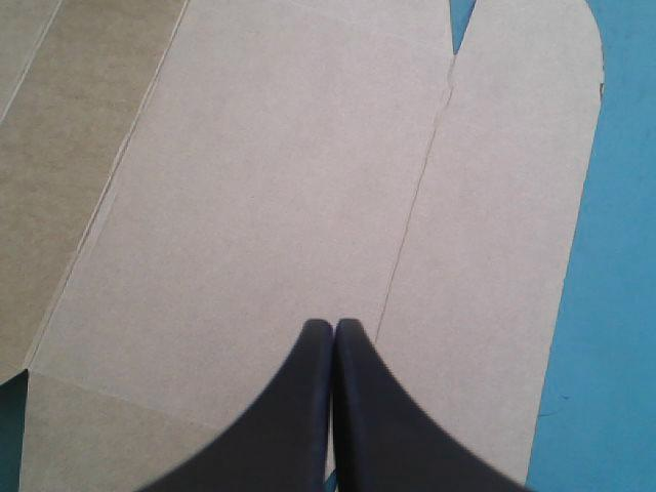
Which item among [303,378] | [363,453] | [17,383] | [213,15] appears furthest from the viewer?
[213,15]

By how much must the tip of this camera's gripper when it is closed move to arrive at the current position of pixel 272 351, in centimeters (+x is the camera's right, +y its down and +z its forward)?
(-3.3, 4.2, 17.0)

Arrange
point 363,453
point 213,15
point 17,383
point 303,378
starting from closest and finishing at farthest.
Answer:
1. point 363,453
2. point 303,378
3. point 17,383
4. point 213,15

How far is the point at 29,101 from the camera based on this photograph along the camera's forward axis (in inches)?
12.93

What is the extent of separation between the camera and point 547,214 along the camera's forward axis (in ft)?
1.039

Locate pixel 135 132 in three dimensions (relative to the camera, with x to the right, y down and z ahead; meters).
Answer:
(-0.122, -0.057, 0.326)

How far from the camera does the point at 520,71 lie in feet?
1.125

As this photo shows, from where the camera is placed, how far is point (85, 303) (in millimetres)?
298

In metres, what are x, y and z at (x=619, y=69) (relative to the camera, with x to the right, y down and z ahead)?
(0.196, -0.103, 0.343)

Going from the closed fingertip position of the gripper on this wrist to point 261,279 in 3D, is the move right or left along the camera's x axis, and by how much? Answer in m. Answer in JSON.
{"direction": "left", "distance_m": 0.040}

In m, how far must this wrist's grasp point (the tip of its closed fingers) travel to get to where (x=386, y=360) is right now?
0.180

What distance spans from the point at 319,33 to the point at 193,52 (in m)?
0.087

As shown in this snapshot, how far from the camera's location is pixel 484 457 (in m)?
0.280

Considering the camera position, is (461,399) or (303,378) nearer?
(303,378)

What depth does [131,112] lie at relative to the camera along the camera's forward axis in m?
0.329

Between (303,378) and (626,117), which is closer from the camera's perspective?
(303,378)

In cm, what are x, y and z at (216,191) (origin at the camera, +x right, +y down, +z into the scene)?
(-6.9, -1.9, 31.8)

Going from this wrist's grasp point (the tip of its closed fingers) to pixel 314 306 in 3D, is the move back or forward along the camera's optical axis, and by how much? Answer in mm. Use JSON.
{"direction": "forward", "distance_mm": 178}

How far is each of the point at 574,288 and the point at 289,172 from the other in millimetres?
187

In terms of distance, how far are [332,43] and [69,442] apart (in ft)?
0.948

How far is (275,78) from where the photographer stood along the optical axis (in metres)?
0.339

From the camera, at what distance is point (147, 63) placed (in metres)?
0.339

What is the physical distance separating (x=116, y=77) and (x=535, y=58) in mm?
280

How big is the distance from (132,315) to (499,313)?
21.5 cm

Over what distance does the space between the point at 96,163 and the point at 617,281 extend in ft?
1.069

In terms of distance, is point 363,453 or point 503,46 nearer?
point 363,453

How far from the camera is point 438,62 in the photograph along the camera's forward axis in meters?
0.345
